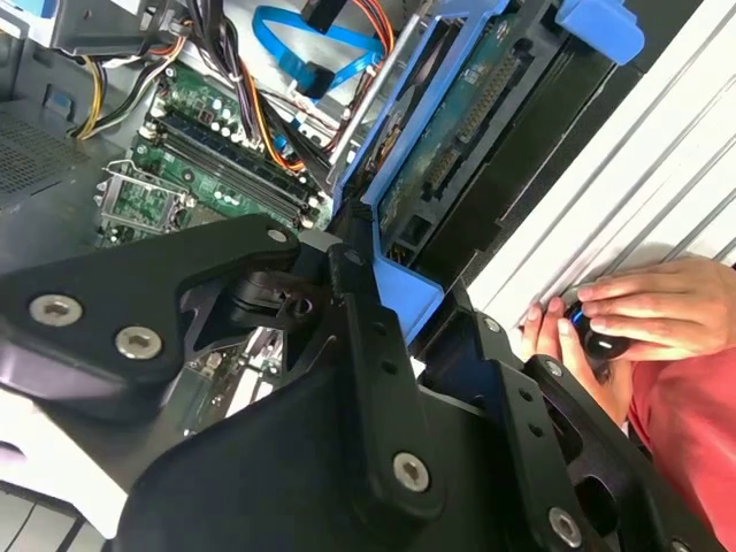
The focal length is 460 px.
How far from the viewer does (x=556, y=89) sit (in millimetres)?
106

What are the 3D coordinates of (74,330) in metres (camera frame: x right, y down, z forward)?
(-0.041, 0.008, 0.063)

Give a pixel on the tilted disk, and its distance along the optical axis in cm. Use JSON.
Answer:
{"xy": [460, 128], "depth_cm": 11.7}

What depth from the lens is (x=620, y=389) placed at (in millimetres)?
464

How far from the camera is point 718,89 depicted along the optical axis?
36.8 cm

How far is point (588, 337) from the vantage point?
426mm

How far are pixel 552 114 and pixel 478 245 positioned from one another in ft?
0.12

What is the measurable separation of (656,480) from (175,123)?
0.38 m

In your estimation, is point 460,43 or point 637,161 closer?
point 460,43

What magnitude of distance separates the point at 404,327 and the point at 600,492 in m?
0.06

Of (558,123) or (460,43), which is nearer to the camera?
(558,123)

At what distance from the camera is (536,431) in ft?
0.28

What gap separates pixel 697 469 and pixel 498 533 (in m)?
0.66

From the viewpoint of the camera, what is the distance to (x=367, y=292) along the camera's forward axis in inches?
4.05

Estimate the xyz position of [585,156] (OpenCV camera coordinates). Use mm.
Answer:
(193, -103, 398)

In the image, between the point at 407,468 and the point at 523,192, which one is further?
the point at 523,192

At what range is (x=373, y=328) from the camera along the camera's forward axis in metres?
0.09

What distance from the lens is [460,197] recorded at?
0.399 ft
